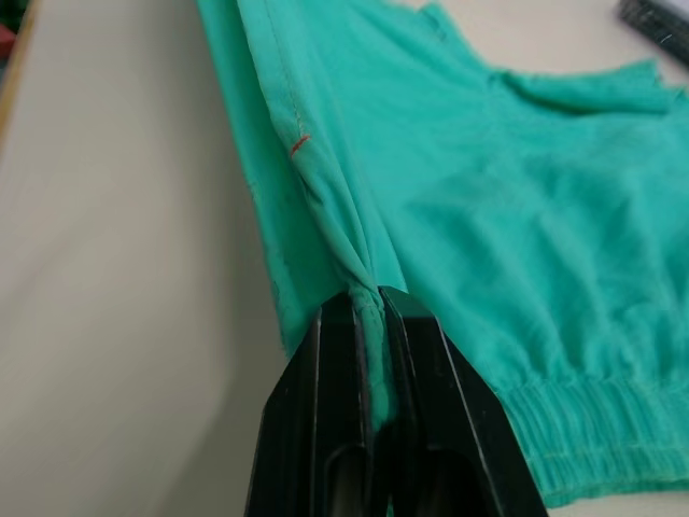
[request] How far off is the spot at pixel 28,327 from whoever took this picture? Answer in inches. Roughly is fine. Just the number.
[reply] 5
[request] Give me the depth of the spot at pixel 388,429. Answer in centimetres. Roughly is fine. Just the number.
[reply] 7
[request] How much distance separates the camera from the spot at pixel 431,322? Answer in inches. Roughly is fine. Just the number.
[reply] 3
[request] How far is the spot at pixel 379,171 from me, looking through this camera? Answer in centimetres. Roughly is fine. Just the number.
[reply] 18
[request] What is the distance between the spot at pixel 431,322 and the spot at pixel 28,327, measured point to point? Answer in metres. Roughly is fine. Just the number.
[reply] 0.12
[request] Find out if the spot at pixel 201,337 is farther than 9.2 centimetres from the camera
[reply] Yes
